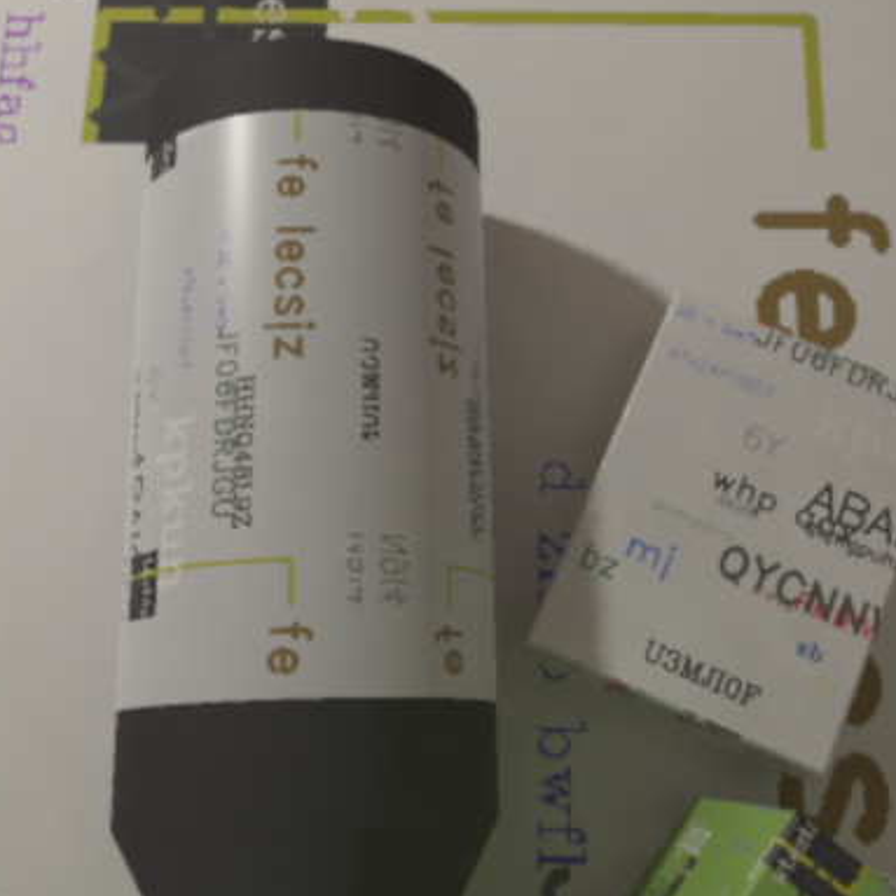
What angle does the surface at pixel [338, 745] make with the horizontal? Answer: 17 deg.
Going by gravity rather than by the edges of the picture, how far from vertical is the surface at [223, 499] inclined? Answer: 73 deg.
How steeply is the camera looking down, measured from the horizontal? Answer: 76 deg.
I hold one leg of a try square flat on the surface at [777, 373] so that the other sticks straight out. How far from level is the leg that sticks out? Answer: 90 deg.
